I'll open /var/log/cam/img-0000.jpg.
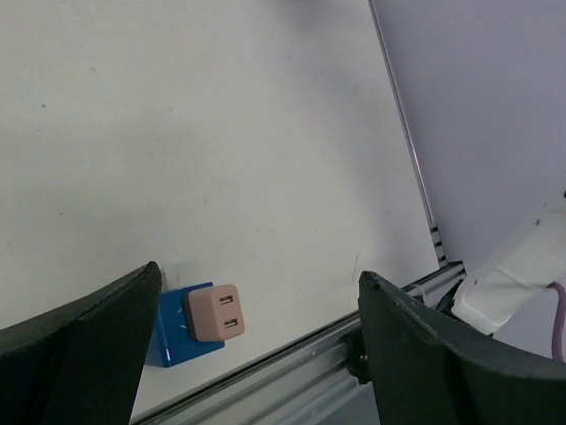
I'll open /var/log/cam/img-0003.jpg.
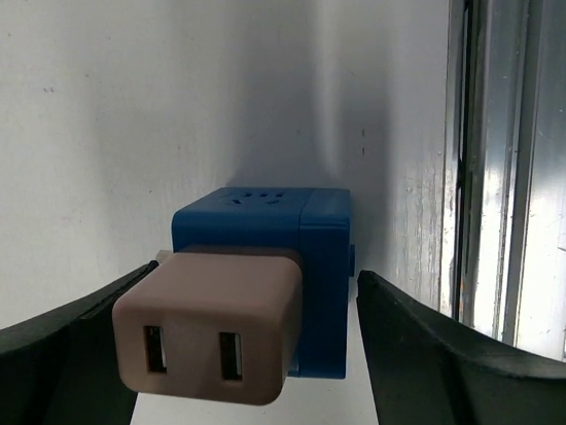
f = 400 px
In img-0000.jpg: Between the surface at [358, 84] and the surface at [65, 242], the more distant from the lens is the surface at [358, 84].
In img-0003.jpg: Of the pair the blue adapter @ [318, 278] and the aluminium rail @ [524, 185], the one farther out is the aluminium rail.
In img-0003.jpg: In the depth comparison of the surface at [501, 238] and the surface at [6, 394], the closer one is the surface at [6, 394].
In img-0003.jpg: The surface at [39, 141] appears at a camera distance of 19.8cm.
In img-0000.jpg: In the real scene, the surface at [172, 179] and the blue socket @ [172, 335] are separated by 16.7cm, point to point.
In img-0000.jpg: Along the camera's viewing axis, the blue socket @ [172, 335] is 31.9cm out.
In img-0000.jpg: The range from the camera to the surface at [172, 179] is 41.6cm.
